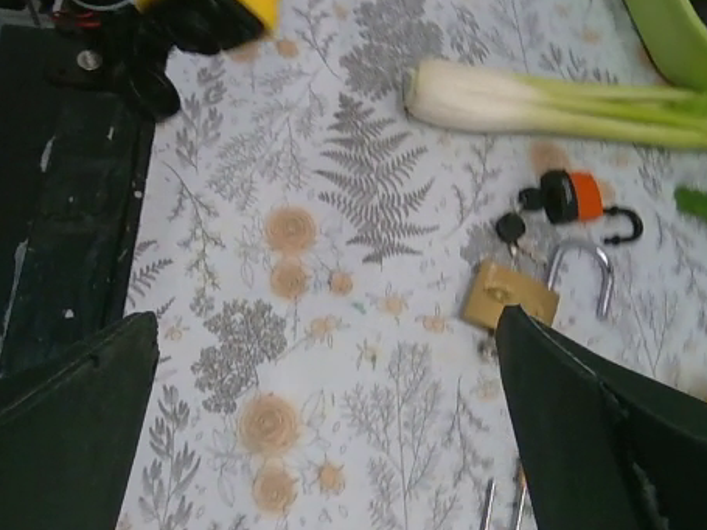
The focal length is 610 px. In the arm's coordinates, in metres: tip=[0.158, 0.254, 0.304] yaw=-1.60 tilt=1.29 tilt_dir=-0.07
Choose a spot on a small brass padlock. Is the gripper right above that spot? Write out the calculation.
Small brass padlock: at (499, 286)
Spot straight below the gripper: (267, 448)
Gap right in the image ≈ 0.169 m
Gap up in the image ≈ 0.119 m
Image right, in the arm's axes = (cos(yaw), sin(yaw)) = (cos(-1.60), sin(-1.60)) = (-0.029, -1.000)
Image up, in the arm's axes = (-sin(yaw), cos(yaw)) = (1.000, -0.029)
Move = gap right × image right + gap up × image up = 0.169 × (-0.029, -1.000) + 0.119 × (1.000, -0.029) = (0.114, -0.172) m
Goal = tip + move = (0.158, 0.254) + (0.114, -0.172) = (0.272, 0.082) m
Length of the move = √(0.114² + (-0.172)²) = 0.206 m
Lined up (within 0.02 m)? 0.206 ≥ 0.02, so no
